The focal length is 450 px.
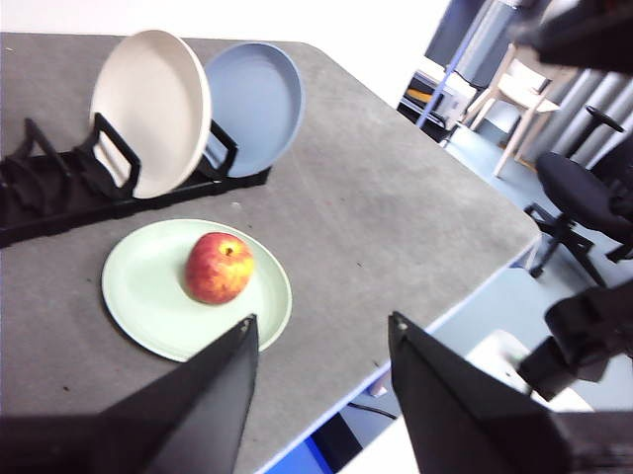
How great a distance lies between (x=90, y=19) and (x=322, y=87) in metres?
0.488

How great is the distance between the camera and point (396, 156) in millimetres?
945

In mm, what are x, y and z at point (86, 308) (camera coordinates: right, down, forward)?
(-236, 71, 450)

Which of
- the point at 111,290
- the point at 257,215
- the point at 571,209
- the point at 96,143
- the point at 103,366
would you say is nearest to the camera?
the point at 103,366

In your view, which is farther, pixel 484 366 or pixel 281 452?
pixel 484 366

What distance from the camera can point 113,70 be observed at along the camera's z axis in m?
0.570

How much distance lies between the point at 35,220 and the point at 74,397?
20.0cm

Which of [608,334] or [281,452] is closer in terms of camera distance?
[281,452]

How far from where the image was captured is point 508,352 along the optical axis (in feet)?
2.075

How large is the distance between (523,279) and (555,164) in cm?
63.1

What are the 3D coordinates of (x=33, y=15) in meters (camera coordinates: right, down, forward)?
(-0.479, -0.367, 0.737)

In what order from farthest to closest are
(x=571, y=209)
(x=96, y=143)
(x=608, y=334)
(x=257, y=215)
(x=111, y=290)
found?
1. (x=571, y=209)
2. (x=257, y=215)
3. (x=96, y=143)
4. (x=608, y=334)
5. (x=111, y=290)

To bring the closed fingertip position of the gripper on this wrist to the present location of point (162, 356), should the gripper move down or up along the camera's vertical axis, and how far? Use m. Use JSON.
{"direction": "down", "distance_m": 0.091}

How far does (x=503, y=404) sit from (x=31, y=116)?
0.714 m

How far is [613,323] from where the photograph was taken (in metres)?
0.500

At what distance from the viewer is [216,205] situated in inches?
24.78

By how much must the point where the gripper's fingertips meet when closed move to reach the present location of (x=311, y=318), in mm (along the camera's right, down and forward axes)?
(-16, 73, 416)

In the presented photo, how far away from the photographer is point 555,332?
1.830ft

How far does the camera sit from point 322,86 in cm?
106.4

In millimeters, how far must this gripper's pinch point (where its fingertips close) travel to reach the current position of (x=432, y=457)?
47

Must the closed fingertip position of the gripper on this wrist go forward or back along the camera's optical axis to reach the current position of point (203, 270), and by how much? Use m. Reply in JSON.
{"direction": "forward", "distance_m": 0.336}

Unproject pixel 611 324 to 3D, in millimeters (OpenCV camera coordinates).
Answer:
(320, 97, 501)

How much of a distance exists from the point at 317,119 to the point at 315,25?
43.9cm

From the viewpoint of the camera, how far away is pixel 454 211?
0.870 metres

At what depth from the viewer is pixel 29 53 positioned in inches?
28.02

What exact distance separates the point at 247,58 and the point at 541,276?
217.7 centimetres

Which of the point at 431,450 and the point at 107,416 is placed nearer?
the point at 107,416
